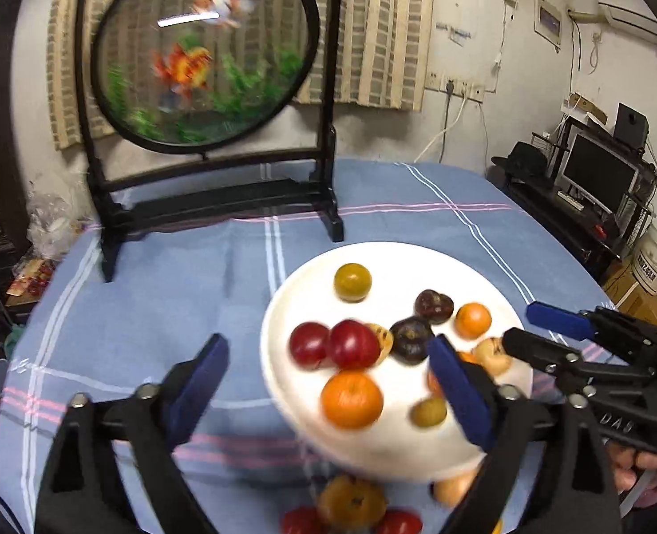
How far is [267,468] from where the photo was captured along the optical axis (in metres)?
0.158

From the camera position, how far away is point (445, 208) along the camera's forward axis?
0.434m

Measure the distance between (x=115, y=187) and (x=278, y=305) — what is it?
0.294 metres

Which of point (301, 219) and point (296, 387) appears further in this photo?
point (301, 219)

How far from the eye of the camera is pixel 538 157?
2.865ft

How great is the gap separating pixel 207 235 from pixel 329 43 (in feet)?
1.026

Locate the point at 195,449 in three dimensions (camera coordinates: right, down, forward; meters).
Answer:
(-0.102, 0.141, 0.156)

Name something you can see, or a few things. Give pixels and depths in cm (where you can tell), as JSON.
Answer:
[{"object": "black stand", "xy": [203, 59], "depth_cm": 23.0}, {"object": "monitor", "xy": [599, 170]}, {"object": "red fruits", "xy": [354, 345], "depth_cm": 17.7}, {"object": "white plate", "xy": [310, 267], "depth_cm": 28.1}]

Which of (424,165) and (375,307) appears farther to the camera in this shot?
(424,165)

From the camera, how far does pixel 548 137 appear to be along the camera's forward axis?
3.072 feet

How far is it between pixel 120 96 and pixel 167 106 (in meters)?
0.071

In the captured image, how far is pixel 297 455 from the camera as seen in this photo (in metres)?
0.168

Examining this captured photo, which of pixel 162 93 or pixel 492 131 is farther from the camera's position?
pixel 492 131

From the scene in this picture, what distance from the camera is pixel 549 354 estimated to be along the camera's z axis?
0.346ft

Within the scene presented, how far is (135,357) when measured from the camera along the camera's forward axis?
0.208 meters

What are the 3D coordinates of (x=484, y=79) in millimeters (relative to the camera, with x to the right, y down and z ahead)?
(710, -844, 864)

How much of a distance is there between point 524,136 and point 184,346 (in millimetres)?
1646

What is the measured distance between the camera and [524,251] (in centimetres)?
36.3
